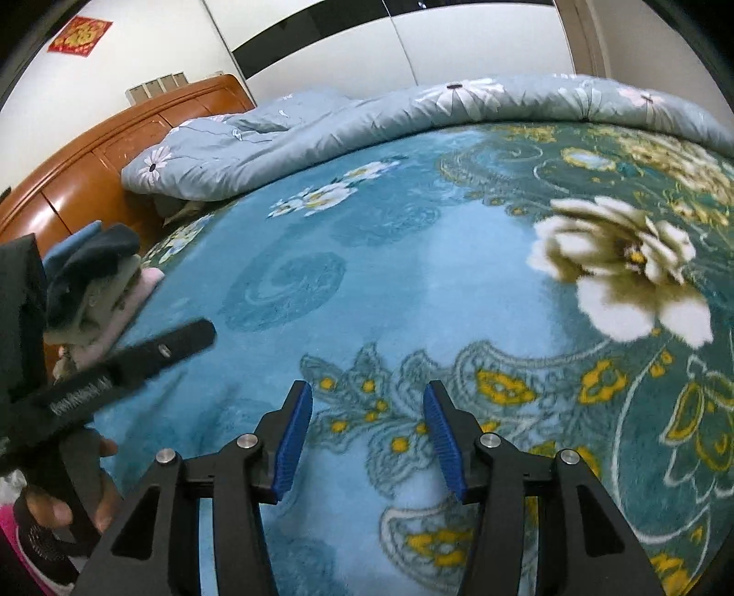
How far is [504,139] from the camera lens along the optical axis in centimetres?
33.2

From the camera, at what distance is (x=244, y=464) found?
0.07 meters

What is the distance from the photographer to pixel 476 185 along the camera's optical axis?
252 mm

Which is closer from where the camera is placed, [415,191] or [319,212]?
[415,191]

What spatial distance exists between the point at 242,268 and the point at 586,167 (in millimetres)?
433

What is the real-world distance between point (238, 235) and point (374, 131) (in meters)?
0.34

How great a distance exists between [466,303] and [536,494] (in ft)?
0.37

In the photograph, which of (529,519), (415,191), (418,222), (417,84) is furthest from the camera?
(417,84)

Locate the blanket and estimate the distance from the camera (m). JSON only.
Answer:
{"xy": [412, 274], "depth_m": 0.191}

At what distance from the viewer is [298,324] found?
19.8 cm

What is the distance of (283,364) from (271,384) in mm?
16

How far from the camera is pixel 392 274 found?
0.652 ft

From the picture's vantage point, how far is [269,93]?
1375 millimetres

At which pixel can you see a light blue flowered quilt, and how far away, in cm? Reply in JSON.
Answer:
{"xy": [367, 124], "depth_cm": 48.2}

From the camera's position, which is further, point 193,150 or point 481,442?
point 193,150

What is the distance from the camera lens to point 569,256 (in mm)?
145

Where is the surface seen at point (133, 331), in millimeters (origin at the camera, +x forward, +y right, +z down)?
(347, -383, 25)

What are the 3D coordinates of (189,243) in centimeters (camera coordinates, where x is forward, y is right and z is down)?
(55.7, -41.7, -17.2)

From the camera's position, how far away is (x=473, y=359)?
0.13 m

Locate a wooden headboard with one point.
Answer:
(91, 170)
